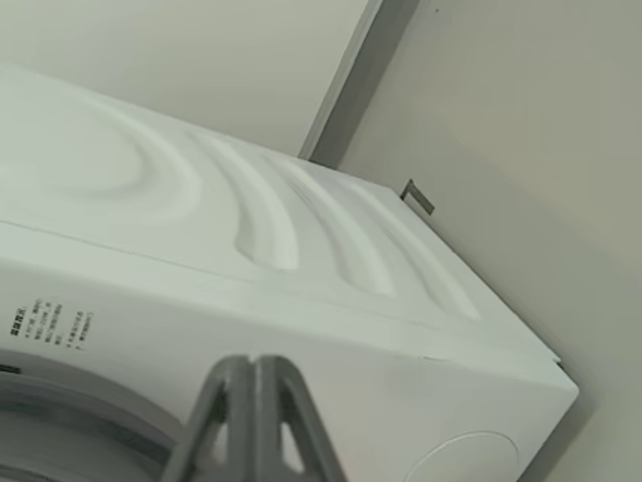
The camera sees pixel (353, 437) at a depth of 52.2 cm.
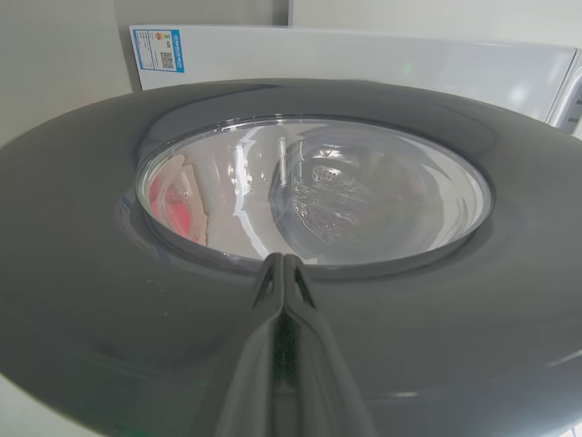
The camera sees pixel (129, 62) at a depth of 50.5 cm.
